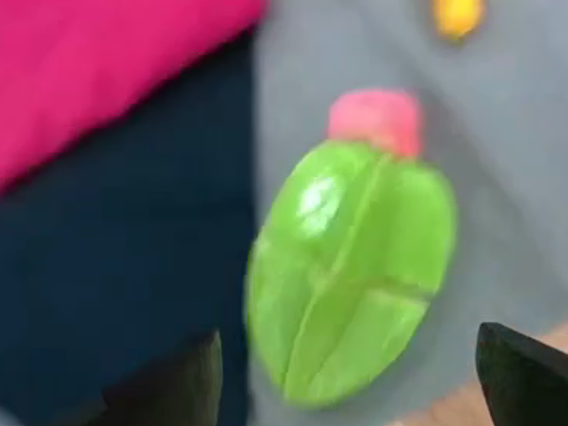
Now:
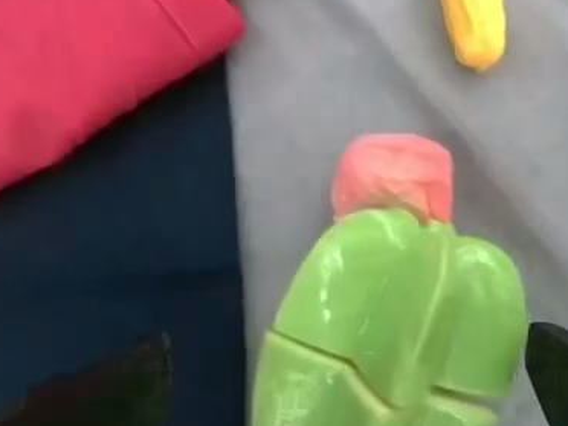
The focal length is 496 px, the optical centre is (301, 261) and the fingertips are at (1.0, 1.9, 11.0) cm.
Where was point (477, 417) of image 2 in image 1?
[409, 306]
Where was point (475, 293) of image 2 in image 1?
[413, 210]
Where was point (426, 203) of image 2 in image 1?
[389, 143]
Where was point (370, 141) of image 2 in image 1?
[351, 94]
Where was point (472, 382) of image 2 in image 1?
[406, 276]
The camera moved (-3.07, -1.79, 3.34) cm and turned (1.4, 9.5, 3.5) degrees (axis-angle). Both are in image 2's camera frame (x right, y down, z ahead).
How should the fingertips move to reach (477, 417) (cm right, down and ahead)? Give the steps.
Match in image 1: (409, 306)
Lens distortion: small
With the camera's turn undone = (409, 306) rotated by (-1.4, -9.5, -3.5) degrees = (328, 313)
Disparity in x = 328 − 477 = -149 px
Pixels from centre = 328 − 301 = 27 px
Depth = (focal length × move right − pixels from centre × move ahead) / disparity = (496 × (-3.07) − 27 × 3.34) / (-149) = (-1522.72 − 90.18) / (-149) = -1612.9 / (-149) = 10.8 cm
Right of the camera = (x − centre x) × depth / focal length = (477 − 301) × 10.8 / 496 = 3.8 cm
Down from the camera = (y − centre y) × depth / focal length = (417 − 261) × 10.8 / 496 = 3.4 cm
Offset = (right, down, depth) − fingertips = (3.8, 3.4, 10.8) − (1.0, 1.9, 11.0) = (2.8, 1.5, -0.2) cm
Between the fingers? maybe
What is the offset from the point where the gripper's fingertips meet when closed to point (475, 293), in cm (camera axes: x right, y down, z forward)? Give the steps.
Match in image 1: (413, 210)
Lens distortion: small
With the camera's turn undone = (413, 210) rotated by (-1.4, -9.5, -3.5) degrees = (326, 219)
Disparity in x = 326 − 475 = -149 px
Pixels from centre = 326 − 301 = 25 px
Depth = (focal length × move right − pixels from centre × move ahead) / disparity = (496 × (-3.07) − 25 × 3.34) / (-149) = (-1522.72 − 83.5) / (-149) = -1606.22 / (-149) = 10.8 cm
Right of the camera = (x − centre x) × depth / focal length = (475 − 301) × 10.8 / 496 = 3.8 cm
Down from the camera = (y − centre y) × depth / focal length = (293 − 261) × 10.8 / 496 = 0.7 cm
Offset = (right, down, depth) − fingertips = (3.8, 0.7, 10.8) − (1.0, 1.9, 11.0) = (2.8, -1.2, -0.2) cm
Between the fingers? maybe
